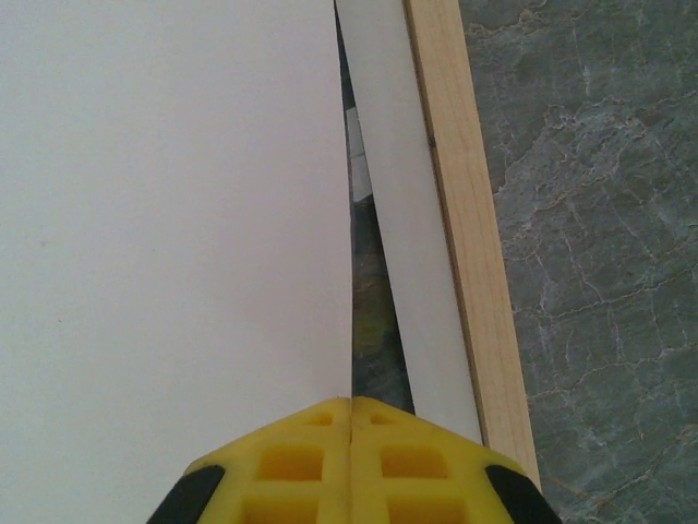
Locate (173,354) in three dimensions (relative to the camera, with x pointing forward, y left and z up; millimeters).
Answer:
(177, 75, -40)

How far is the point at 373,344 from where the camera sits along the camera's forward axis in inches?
7.20

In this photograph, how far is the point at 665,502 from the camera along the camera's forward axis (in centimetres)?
20.0

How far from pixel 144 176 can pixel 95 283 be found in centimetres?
4.9

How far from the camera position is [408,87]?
6.68 inches

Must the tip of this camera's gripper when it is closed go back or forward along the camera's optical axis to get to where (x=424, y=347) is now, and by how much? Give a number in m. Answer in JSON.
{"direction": "forward", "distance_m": 0.081}

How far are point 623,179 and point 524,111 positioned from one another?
0.055 meters

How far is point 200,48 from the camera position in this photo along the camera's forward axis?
0.171m

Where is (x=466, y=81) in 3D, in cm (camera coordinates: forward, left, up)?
(15.9, -4.2, 6.6)

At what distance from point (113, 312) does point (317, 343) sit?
86mm

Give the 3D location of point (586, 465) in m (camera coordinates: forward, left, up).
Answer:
(0.197, -0.109, -0.096)

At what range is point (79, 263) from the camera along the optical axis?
0.174 meters

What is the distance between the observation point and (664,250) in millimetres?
192

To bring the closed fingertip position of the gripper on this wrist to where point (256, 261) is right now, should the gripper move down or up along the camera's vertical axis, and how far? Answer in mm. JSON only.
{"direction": "up", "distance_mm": 34}

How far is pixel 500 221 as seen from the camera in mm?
188

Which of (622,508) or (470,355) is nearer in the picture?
(470,355)

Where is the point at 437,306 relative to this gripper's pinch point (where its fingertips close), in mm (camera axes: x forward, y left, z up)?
(80, -34, 16)

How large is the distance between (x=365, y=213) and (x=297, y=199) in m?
0.029

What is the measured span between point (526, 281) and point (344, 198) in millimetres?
89

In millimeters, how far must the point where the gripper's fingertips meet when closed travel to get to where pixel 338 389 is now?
89

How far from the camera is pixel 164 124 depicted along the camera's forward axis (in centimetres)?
17.2

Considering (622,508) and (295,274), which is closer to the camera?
(295,274)

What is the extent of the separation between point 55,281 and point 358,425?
0.524 ft

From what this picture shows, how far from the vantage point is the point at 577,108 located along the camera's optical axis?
186 mm
